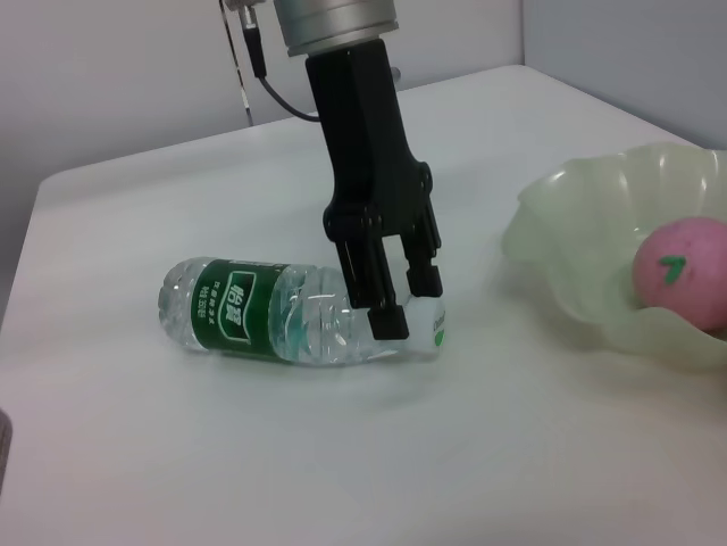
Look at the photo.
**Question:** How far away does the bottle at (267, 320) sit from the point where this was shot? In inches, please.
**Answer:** 15.9

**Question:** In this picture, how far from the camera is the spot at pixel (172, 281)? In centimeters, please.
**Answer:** 44.0

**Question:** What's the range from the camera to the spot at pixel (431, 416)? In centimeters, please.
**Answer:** 37.8

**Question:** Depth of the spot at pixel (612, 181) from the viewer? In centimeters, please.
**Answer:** 48.7

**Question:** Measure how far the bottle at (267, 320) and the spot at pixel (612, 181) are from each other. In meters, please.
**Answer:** 0.262

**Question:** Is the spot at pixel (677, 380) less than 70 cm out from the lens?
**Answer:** yes

